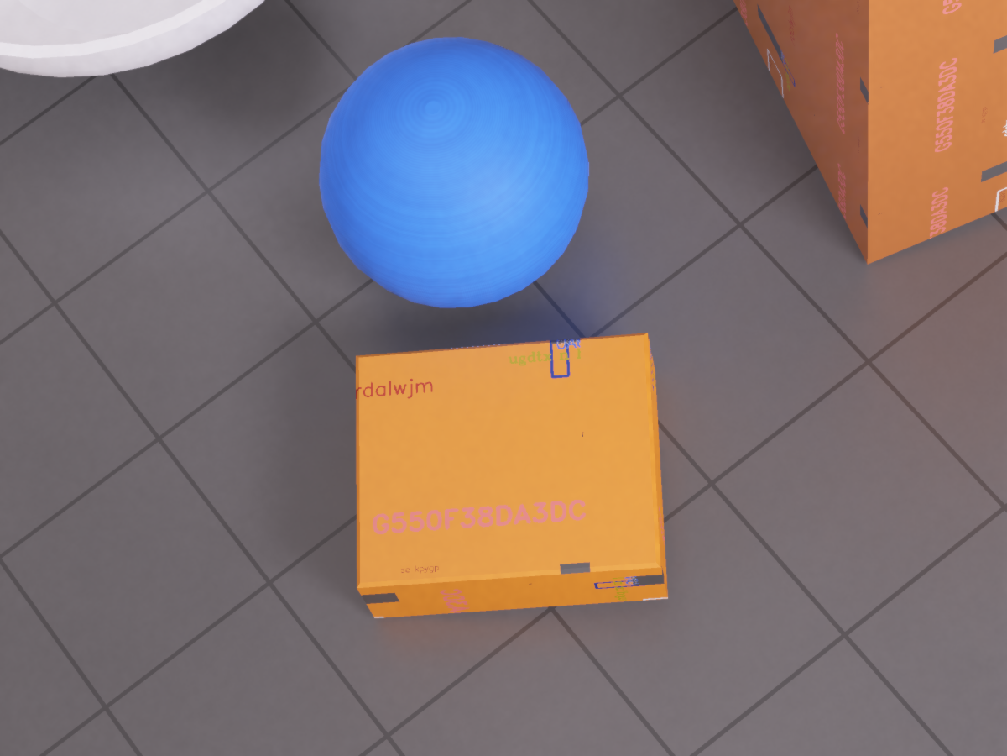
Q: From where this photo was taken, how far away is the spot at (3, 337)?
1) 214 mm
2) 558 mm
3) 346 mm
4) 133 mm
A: 2)
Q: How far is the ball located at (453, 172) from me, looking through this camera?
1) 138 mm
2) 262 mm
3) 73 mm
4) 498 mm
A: 4)
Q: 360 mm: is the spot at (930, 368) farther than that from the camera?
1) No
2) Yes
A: 2)
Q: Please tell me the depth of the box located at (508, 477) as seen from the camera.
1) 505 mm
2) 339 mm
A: 1)
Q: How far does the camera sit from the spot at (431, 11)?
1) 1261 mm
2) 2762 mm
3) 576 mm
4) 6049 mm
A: 3)
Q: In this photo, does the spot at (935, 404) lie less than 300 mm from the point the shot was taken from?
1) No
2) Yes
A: 1)
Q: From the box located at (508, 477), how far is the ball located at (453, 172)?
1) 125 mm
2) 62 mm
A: 2)
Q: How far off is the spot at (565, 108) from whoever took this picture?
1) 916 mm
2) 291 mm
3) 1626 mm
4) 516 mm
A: 4)
